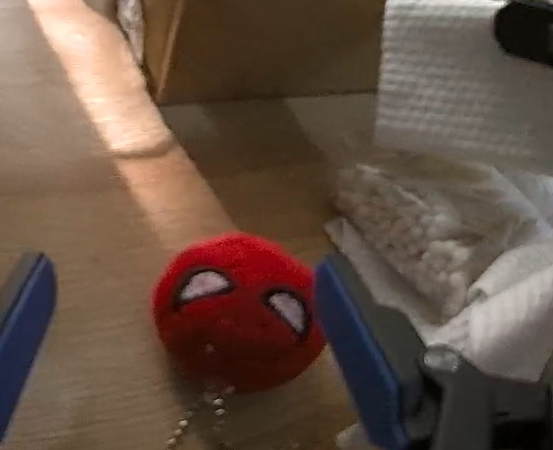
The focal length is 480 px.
Estimate the camera's range to pixel (256, 265). A rough figure will do.
Answer:
14 centimetres.
Estimate the distance from the camera to pixel (191, 376). A rough figure will do.
Answer:
14 centimetres.
Pick the farther one: pixel (453, 389) or pixel (536, 45).
Answer:
Pixel (536, 45).
Compared with pixel (494, 24), is pixel (228, 177) closer to the camera? (yes/no)
Answer:
No.
What's the camera depth reading for pixel (195, 397)? A rough figure will do.
Answer:
13 centimetres.
Pixel (453, 389) from pixel (494, 24), distance? A rough figure will do.
Answer:
12 centimetres.
